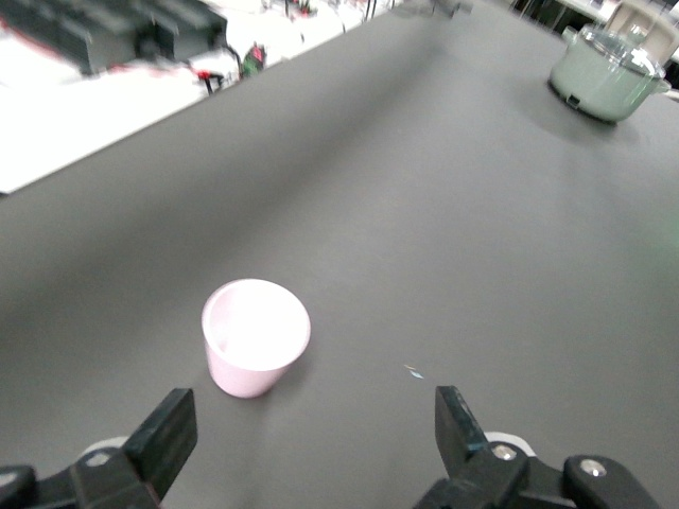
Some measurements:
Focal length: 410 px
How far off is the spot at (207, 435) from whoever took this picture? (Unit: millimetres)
About 321 millimetres.

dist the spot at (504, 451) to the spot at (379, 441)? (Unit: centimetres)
~27.7 centimetres

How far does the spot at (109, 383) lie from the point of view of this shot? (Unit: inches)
It's 12.7 inches away.

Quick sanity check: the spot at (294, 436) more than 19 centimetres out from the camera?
Yes.

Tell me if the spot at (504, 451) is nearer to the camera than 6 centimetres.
No.

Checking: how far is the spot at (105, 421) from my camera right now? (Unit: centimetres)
Roughly 30.4 centimetres.

